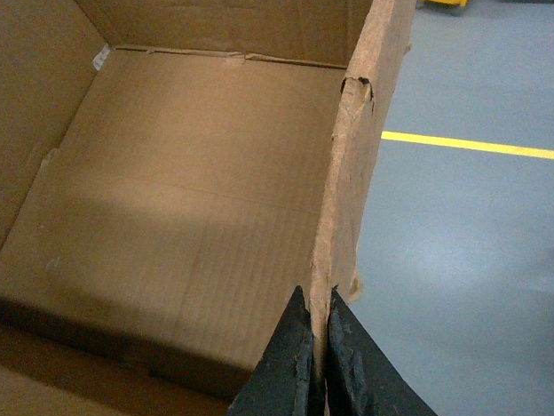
Tell me how far into the scene the box @ (185, 190) sits, measured from the camera. Give it in centimetres.
=> 30.5 centimetres
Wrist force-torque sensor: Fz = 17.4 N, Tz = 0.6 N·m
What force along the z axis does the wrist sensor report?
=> The wrist sensor reports a force of 17.4 N along the z axis.
Can you tell if point (211, 141) is more than 20 centimetres away from the camera? True or false?
=> true
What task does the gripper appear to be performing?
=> Gripping the edge of a cardboard box.
From the camera, how far is point (344, 20), in centimetres?
=> 27.1 centimetres
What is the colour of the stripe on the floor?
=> The stripe on the floor is yellow.
Give an estimate of the distance between the box @ (185, 190) and point (344, 20). Give it in centimetres.
=> 18.4 centimetres
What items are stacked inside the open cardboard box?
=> No items are stacked inside the box, as its visible interior is empty.
